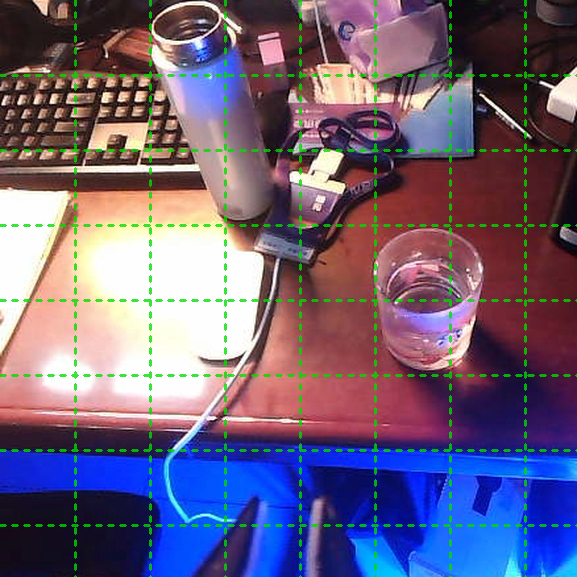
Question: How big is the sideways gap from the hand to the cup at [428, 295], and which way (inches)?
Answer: 2.7 right

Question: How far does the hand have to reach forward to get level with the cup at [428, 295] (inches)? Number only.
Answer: 13.2

